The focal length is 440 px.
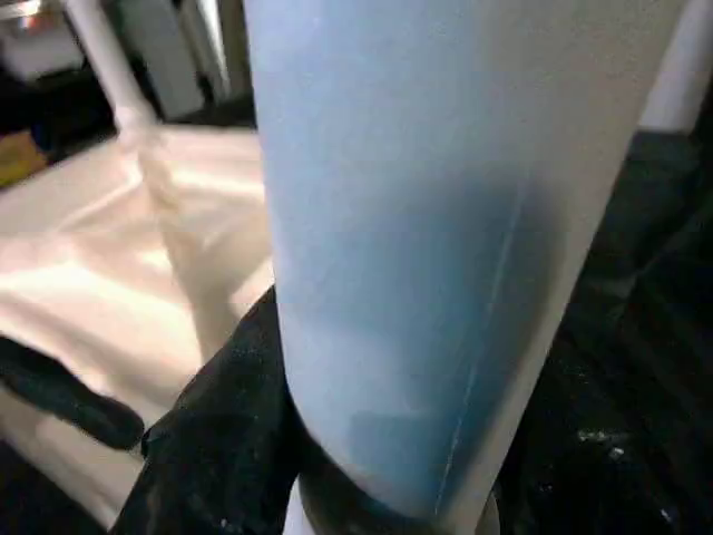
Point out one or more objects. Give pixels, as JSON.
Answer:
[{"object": "leg", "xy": [447, 224]}]

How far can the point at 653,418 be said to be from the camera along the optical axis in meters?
0.190

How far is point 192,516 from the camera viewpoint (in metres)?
0.052
